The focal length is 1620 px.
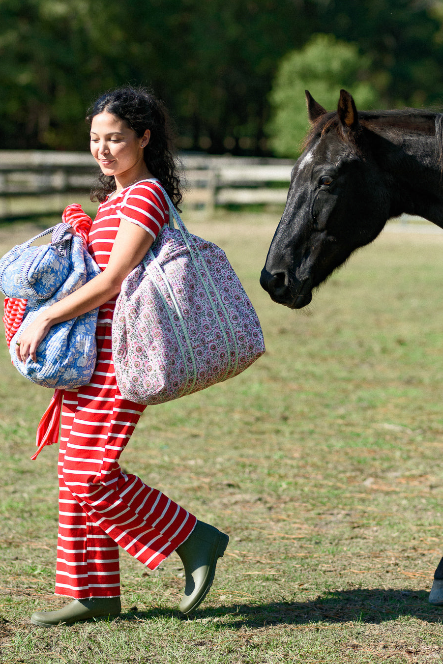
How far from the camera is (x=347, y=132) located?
20.5 feet

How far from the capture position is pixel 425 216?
671cm

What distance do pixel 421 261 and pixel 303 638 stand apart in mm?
24956

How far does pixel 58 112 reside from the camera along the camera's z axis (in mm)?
75347

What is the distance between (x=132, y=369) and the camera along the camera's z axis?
5.28m

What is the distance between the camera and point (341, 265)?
22.1ft

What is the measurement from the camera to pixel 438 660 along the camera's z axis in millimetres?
5379

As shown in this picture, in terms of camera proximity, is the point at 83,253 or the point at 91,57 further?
the point at 91,57

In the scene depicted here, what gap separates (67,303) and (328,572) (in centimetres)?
219

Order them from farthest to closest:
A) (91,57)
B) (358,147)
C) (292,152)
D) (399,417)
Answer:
(91,57)
(292,152)
(399,417)
(358,147)

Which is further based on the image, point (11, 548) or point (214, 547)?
point (11, 548)

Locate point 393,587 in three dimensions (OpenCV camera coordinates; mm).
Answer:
(720, 1068, 6754)

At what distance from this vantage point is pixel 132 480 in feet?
18.9

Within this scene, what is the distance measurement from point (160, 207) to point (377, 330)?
12854 millimetres

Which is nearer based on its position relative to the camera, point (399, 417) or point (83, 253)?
point (83, 253)

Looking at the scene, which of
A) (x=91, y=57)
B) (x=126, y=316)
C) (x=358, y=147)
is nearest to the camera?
(x=126, y=316)

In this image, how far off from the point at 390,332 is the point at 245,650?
12779 millimetres

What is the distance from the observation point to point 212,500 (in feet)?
28.8

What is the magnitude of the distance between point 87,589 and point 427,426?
237 inches

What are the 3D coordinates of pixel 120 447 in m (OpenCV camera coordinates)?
(-0.35, 0.40, 5.58)

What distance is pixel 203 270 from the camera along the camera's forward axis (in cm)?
555

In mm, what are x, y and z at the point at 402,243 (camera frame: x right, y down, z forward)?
(4148, -2040, 37088)

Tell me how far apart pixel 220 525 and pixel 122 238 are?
2936 mm
